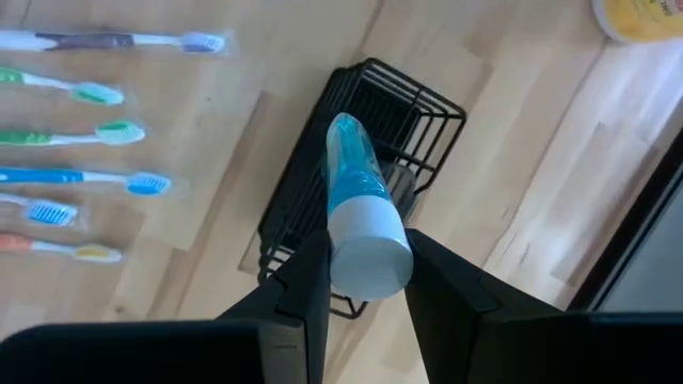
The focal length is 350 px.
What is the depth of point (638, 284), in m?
0.39
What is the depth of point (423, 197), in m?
0.33
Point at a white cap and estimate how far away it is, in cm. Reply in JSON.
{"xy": [370, 266], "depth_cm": 9.0}
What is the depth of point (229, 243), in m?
0.31
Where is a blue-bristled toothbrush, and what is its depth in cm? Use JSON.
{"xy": [145, 185], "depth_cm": 27.3}
